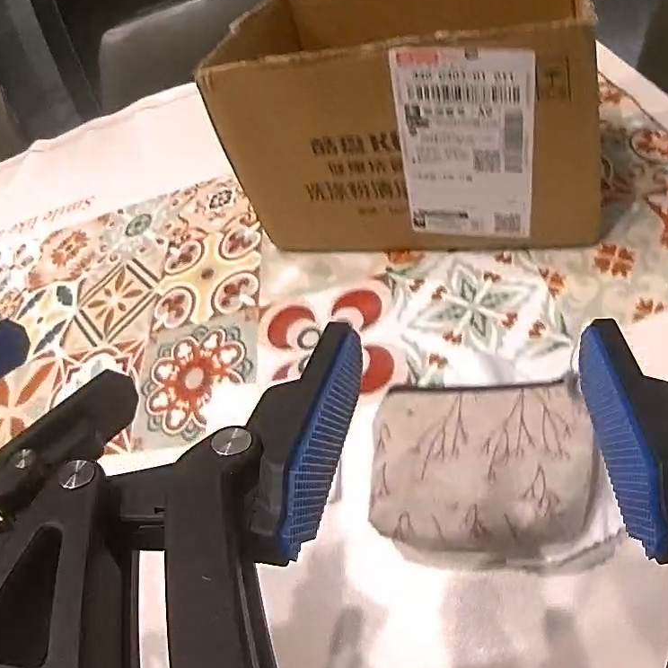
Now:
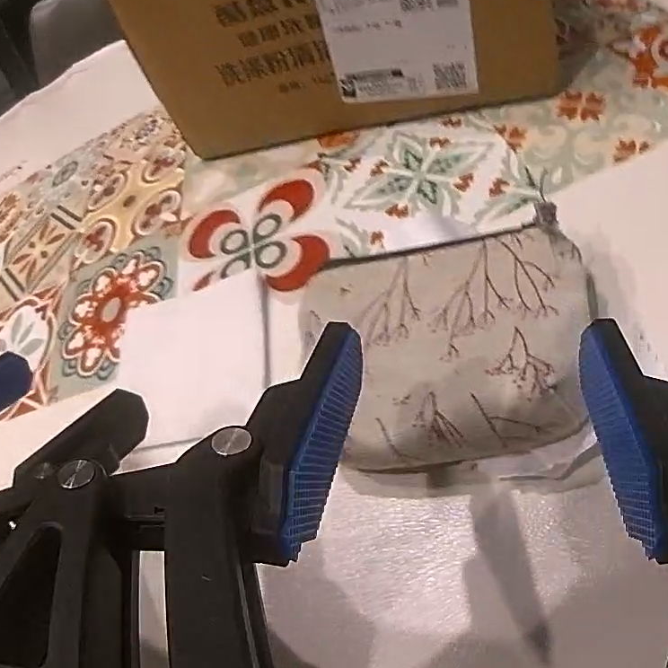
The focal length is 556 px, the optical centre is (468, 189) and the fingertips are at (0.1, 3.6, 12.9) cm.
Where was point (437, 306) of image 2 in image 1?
[482, 437]
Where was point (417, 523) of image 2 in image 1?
[453, 596]
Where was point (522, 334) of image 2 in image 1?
[542, 471]
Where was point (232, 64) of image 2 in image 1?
[318, 184]
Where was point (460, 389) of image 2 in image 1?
[495, 507]
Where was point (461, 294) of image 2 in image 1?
[501, 431]
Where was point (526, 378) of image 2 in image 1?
[541, 506]
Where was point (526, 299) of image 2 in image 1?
[548, 442]
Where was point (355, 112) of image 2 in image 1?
[422, 238]
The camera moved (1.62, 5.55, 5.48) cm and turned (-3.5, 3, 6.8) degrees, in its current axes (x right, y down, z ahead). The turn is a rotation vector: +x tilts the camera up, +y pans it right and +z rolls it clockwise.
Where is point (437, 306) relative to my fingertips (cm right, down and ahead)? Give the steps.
In image 1: (482, 437)
Lens distortion: too large to triangulate
Depth ~ 17.4 cm
Right of the camera = (x - centre x) * depth / focal length = (437 - 468) * 17.4 / 556 = -1.0 cm
Down from the camera = (y - centre y) * depth / focal length = (306 - 189) * 17.4 / 556 = 3.7 cm
Offset = (right, down, depth) - fingertips = (-1.0, 3.7, 17.4) - (0.1, 3.6, 12.9) = (-1.1, 0.1, 4.5) cm
Between the fingers? no
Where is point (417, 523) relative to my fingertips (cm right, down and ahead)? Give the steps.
In image 1: (453, 596)
Lens distortion: too large to triangulate
Depth ~ 14.6 cm
Right of the camera ~ -1.5 cm
Down from the camera ~ 10.1 cm
Offset = (right, down, depth) - fingertips = (-1.5, 10.1, 14.6) - (0.1, 3.6, 12.9) = (-1.6, 6.5, 1.7) cm
Between the fingers? no
